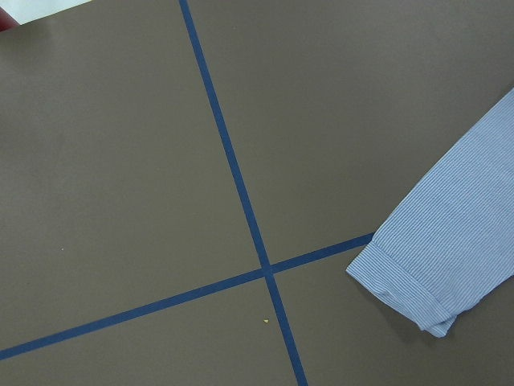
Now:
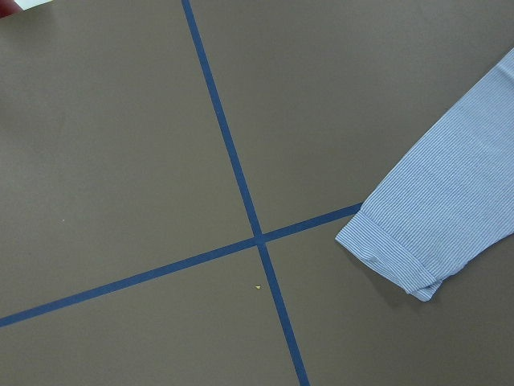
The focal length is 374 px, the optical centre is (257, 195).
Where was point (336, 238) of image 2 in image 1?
[347, 270]
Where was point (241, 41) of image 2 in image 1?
[247, 61]
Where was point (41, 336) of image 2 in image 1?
[41, 371]
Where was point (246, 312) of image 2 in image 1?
[253, 347]
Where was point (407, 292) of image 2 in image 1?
[421, 328]
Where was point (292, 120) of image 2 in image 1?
[301, 145]
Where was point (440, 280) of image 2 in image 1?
[455, 315]
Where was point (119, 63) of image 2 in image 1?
[120, 84]
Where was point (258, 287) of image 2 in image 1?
[266, 321]
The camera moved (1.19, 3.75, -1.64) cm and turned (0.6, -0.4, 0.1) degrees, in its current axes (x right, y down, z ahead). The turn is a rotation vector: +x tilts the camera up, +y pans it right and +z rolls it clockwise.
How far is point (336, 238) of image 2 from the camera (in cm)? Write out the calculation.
In image 1: (347, 270)
Lens distortion: small
Without the rotation = (347, 270) rotated by (-0.6, 0.4, -0.1) degrees = (350, 274)
Disparity in y = 274 - 238 = 36 px
Pixels from centre = 274 - 195 = 79 px
Depth = (focal length * move down - pixels from centre * move ahead) / disparity = (374 * 3.75 - 79 * (-1.64)) / 36 = (1402.5 - (-129.56)) / 36 = 1532.06 / 36 = 42.6 cm
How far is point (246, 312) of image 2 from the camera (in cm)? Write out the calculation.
In image 1: (253, 347)
Lens distortion: small
Without the rotation = (253, 347) rotated by (-0.6, 0.4, -0.1) degrees = (256, 352)
Disparity in y = 352 - 312 = 40 px
Pixels from centre = 352 - 195 = 157 px
Depth = (focal length * move down - pixels from centre * move ahead) / disparity = (374 * 3.75 - 157 * (-1.64)) / 40 = (1402.5 - (-257.48)) / 40 = 1659.98 / 40 = 41.5 cm
